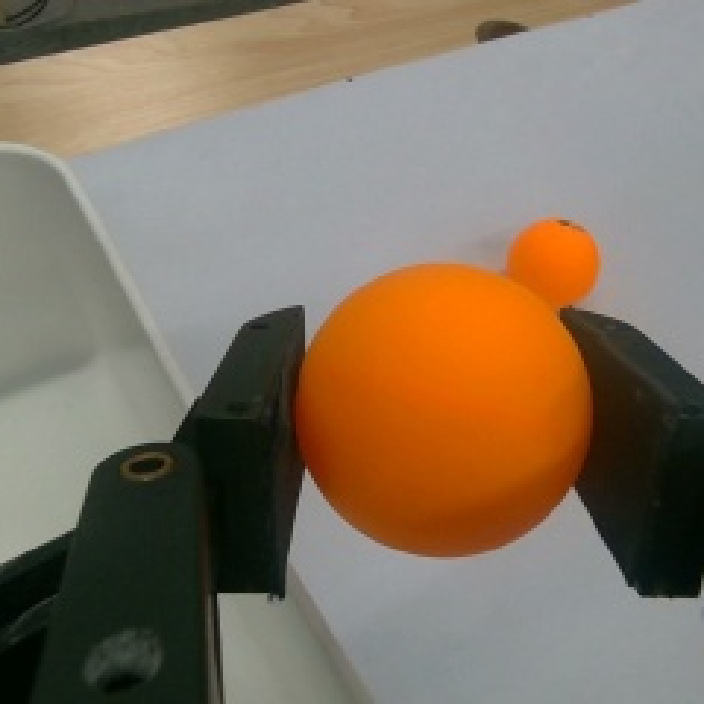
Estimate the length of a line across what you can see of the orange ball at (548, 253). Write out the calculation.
Real size ≈ 3.9 cm
Opposite edges: (519, 233), (594, 285)
Size in pixels = √((594 − 519)² + (285 − 233)²) = 91 px
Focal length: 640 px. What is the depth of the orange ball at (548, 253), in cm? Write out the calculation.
Distance from the camera = focal length × real size ÷ size in pixels = 640 × 3.9 ÷ 91 = 27.4 cm
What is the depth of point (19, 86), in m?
0.343
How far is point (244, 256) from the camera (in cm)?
28.4
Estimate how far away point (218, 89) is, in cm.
36.6
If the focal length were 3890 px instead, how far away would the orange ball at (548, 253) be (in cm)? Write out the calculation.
Distance from the camera = focal length × real size ÷ size in pixels = 3890 × 3.9 ÷ 91 = 166.7 cm
